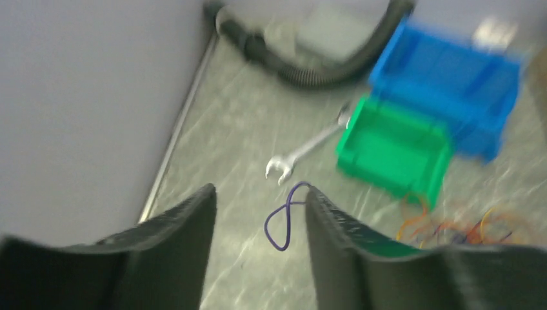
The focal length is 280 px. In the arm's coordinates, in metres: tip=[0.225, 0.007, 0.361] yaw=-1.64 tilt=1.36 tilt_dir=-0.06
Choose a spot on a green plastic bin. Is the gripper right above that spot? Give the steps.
Green plastic bin: pixel (393, 150)
Going straight down, the gripper lands at: (276, 263)
Gap right in the image ≈ 0.218 m
Gap up in the image ≈ 0.197 m
Image right, in the arm's axes = (cos(yaw), sin(yaw)) = (cos(-1.64), sin(-1.64)) = (-0.069, -0.998)
Image up, in the arm's axes = (-sin(yaw), cos(yaw)) = (0.998, -0.069)
Move = gap right × image right + gap up × image up = 0.218 × (-0.069, -0.998) + 0.197 × (0.998, -0.069) = (0.182, -0.231) m
Target = tip + move = (0.225, 0.007) + (0.182, -0.231) = (0.407, -0.224) m
Distance to move = √(0.182² + (-0.231)²) = 0.294 m
Lined up (within 0.02 m)? 0.294 ≥ 0.02, so no
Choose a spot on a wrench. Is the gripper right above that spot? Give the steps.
Wrench: pixel (282, 163)
Going straight down, the gripper lands at: (276, 263)
Gap right in the image ≈ 0.011 m
Gap up in the image ≈ 0.174 m
Image right, in the arm's axes = (cos(yaw), sin(yaw)) = (cos(-1.64), sin(-1.64)) = (-0.069, -0.998)
Image up, in the arm's axes = (-sin(yaw), cos(yaw)) = (0.998, -0.069)
Move = gap right × image right + gap up × image up = 0.011 × (-0.069, -0.998) + 0.174 × (0.998, -0.069) = (0.173, -0.023) m
Target = tip + move = (0.225, 0.007) + (0.173, -0.023) = (0.398, -0.016) m
Distance to move = √(0.173² + (-0.023)²) = 0.175 m
Lined up (within 0.02 m)? 0.175 ≥ 0.02, so no
